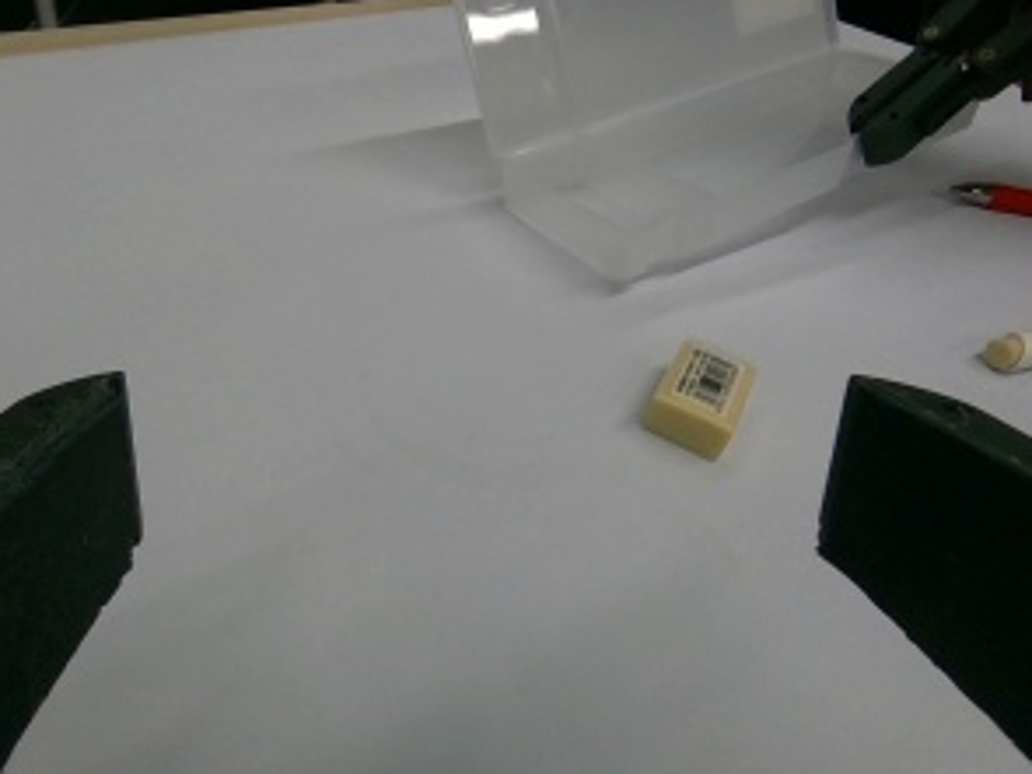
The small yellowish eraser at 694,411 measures 23 mm across.
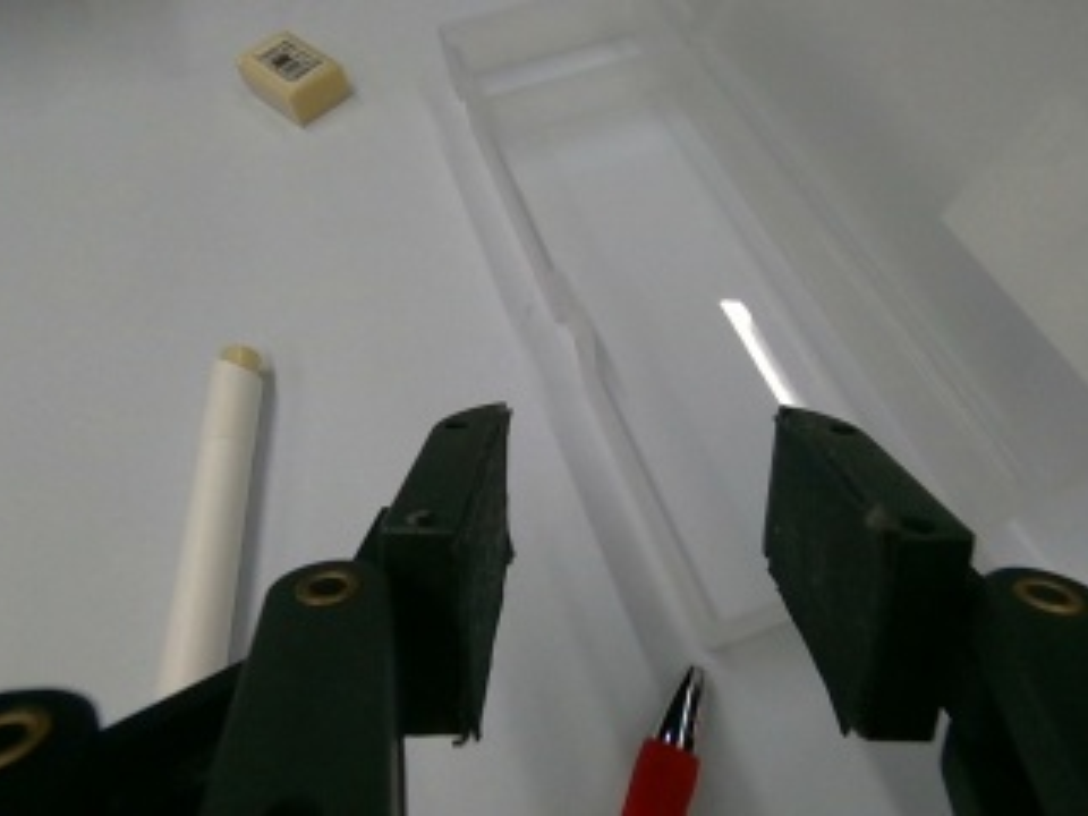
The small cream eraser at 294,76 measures 25 mm across.
